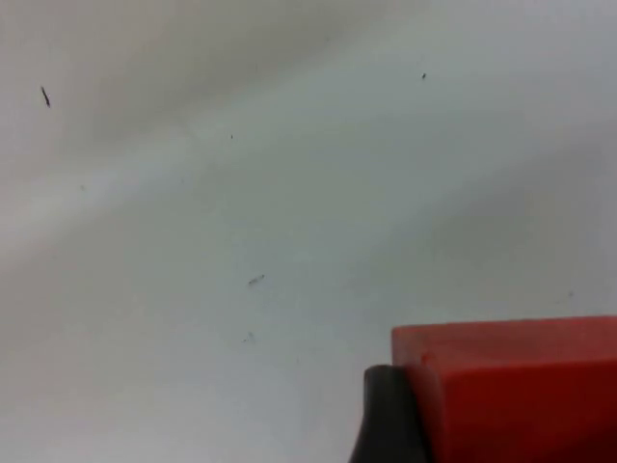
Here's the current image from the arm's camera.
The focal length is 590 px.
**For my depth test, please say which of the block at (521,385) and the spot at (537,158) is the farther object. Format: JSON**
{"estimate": "spot at (537,158)"}

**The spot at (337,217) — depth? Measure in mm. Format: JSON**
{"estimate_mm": 396}

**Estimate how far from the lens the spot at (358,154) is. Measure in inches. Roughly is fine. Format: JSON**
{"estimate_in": 16}

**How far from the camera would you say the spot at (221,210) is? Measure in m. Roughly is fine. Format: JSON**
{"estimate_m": 0.40}

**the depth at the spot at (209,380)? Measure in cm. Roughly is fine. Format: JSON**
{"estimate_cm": 38}

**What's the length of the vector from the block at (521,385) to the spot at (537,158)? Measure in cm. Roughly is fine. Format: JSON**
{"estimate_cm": 35}

